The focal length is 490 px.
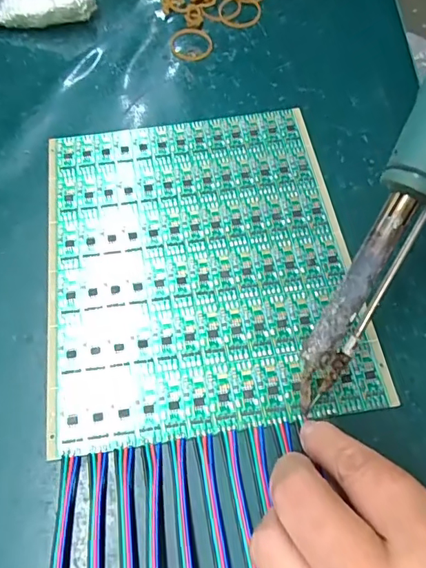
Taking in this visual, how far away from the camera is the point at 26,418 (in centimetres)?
23.6

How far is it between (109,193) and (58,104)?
0.089 meters

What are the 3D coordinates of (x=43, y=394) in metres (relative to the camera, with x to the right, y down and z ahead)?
(-0.083, 0.054, 0.241)

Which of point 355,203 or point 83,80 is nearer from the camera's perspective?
point 355,203

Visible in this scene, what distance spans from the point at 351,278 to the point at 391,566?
0.105 metres

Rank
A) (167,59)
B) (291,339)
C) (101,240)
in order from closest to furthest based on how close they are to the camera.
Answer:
(291,339) < (101,240) < (167,59)

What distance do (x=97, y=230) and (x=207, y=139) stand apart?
0.308 feet

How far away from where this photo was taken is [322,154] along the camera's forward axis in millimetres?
304

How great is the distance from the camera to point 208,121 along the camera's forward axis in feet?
1.032

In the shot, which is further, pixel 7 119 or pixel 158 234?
pixel 7 119

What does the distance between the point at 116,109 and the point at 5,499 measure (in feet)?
0.786

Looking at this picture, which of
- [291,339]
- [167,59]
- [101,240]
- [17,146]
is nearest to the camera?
[291,339]

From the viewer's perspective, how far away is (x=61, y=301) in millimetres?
260

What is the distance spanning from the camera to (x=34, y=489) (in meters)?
0.223

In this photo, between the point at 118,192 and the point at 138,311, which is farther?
the point at 118,192

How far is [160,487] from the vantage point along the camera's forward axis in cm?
22.5

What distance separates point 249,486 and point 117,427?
0.065m

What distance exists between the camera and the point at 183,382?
0.792 feet

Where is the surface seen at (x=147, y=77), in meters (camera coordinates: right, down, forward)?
(-0.048, -0.149, 0.341)

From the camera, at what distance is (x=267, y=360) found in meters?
0.246

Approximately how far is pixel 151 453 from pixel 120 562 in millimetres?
44

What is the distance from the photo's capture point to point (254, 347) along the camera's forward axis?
24.9 centimetres

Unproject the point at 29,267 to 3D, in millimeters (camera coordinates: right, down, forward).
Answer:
(-103, -9, 269)
